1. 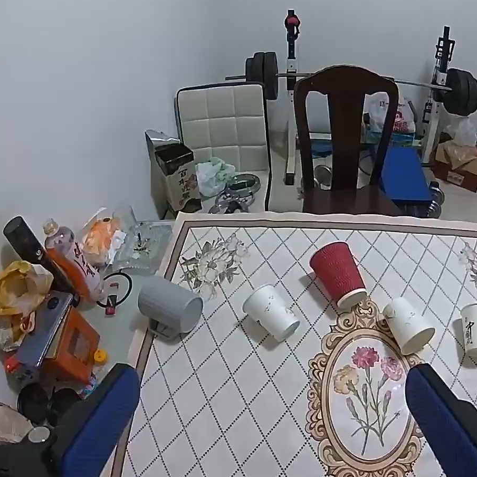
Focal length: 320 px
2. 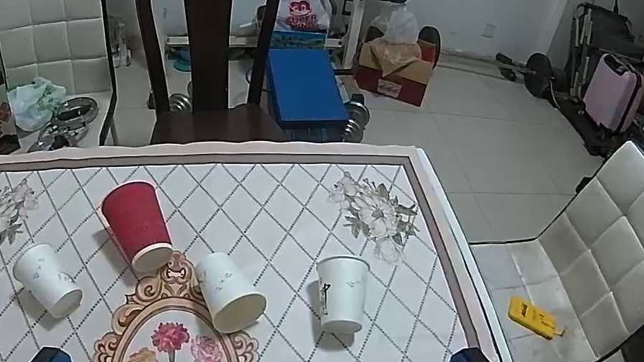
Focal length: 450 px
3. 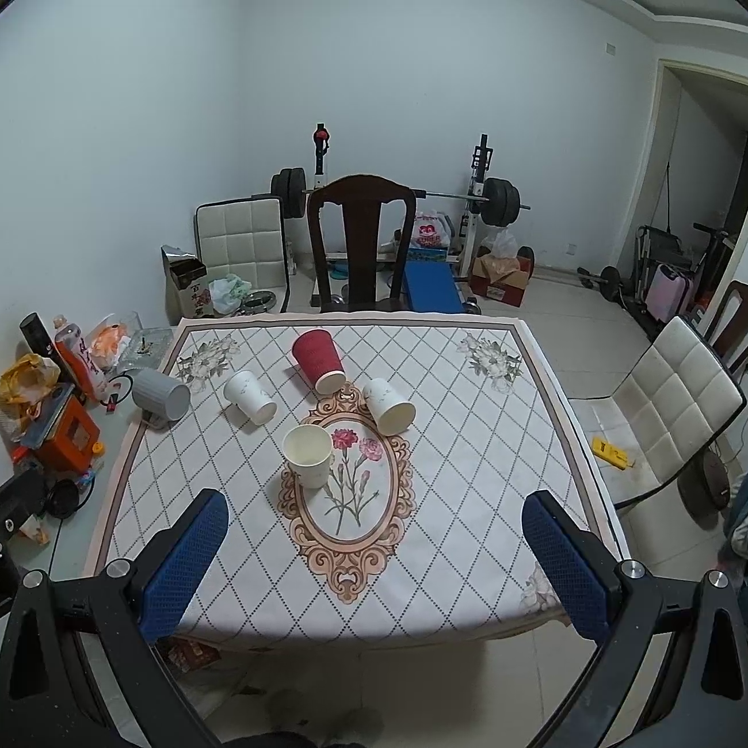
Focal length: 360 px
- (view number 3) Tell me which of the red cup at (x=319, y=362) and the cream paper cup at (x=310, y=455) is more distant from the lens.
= red cup
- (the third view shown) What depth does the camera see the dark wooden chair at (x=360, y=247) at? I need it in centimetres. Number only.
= 133.1
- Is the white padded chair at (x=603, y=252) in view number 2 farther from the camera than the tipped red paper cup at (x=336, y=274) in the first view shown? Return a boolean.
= True
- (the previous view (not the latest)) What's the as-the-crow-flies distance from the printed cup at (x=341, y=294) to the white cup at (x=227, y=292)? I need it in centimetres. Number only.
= 14.3
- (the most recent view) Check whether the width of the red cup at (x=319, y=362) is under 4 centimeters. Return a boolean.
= False
